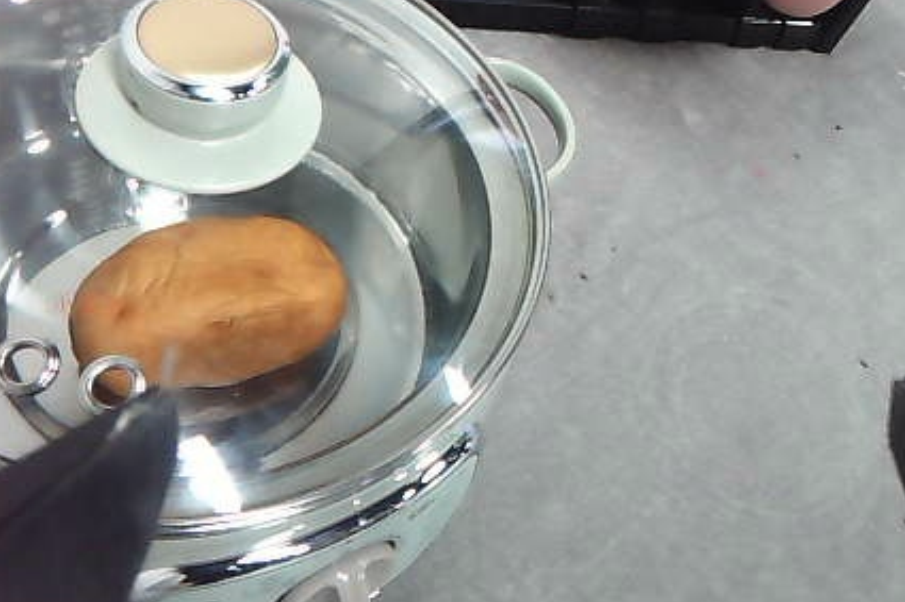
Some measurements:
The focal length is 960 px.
Quick check: width of the potato? No need to be exact. Say it as you would aloud.

Six centimetres.

